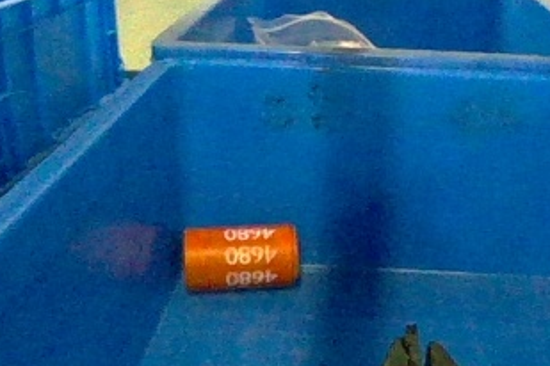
- Does a 0.07 metres opening suffice to grasp the orange cap across its width? Answer yes or no.
- Yes
- i need the depth for the orange cap
- About 0.496 metres
- Sanity check: how long is the orange cap really?
- About 0.080 metres
